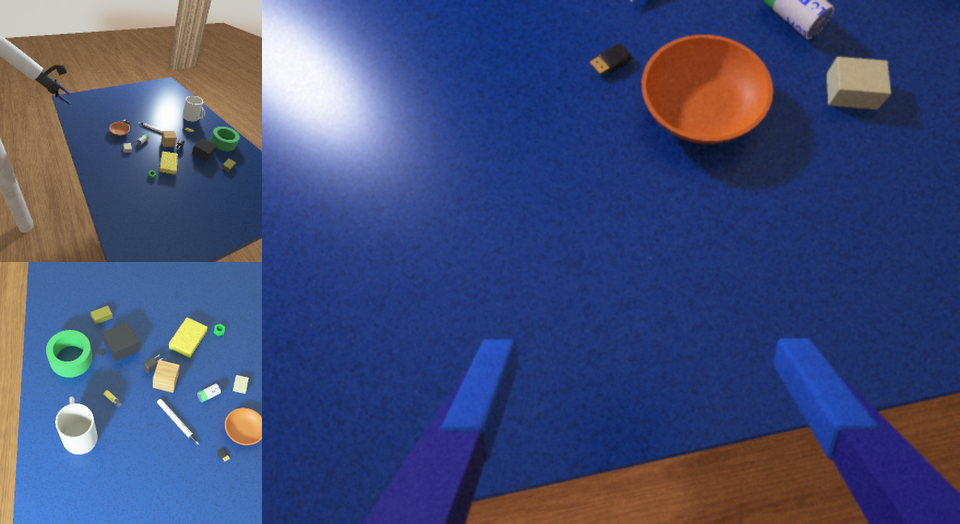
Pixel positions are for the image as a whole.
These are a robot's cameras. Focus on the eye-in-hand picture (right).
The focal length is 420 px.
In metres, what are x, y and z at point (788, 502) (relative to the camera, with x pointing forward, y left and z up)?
(0.967, -0.411, -0.557)

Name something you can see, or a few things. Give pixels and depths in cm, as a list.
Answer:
- block (857, 83): 30.0 cm
- bowl (707, 88): 31.7 cm
- battery (803, 14): 31.9 cm
- plug (611, 59): 32.3 cm

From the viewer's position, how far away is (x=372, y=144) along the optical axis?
31.1cm

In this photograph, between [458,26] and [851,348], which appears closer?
[851,348]

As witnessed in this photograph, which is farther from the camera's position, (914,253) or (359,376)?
(914,253)

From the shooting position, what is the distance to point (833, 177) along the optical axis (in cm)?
29.6

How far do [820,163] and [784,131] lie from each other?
0.117 feet

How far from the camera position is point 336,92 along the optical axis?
0.326 m

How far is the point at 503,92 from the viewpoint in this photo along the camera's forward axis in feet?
1.063

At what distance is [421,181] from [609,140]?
0.455 feet

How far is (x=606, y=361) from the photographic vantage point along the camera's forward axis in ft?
0.845

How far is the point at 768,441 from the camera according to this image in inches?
39.71

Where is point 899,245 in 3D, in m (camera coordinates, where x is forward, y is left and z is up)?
(0.279, -0.193, 0.011)

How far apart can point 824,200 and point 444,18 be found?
1.098ft

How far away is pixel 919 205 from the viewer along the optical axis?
0.288m

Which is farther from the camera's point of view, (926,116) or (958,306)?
(926,116)

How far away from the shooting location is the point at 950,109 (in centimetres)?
31.3

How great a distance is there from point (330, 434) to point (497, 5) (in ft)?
1.123
